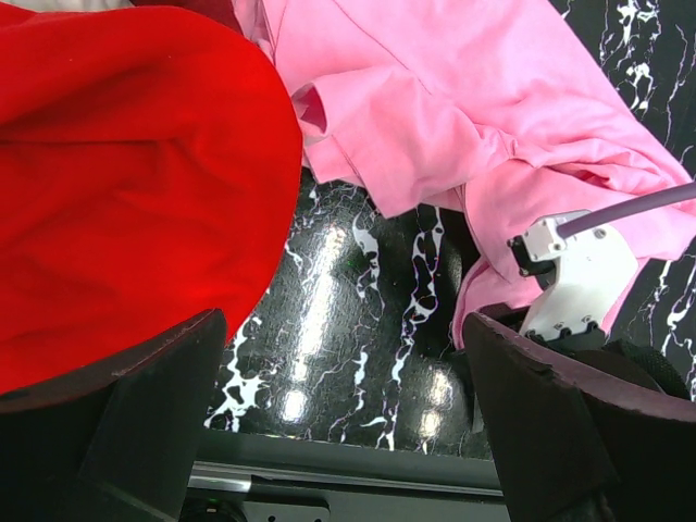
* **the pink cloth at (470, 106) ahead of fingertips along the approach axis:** 21.7 centimeters
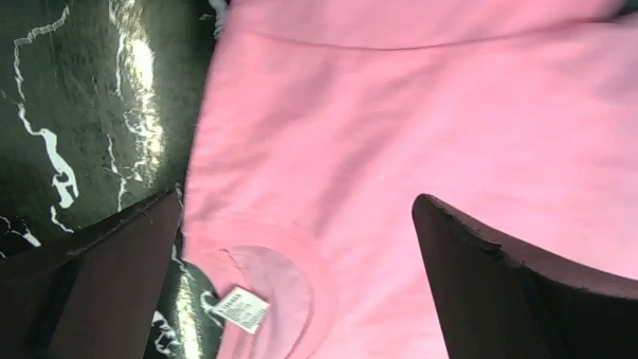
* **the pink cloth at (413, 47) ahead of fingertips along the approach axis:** 10.9 centimeters
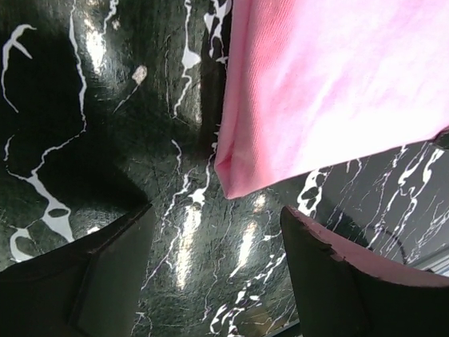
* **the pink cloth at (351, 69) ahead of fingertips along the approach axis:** 5.0 centimeters
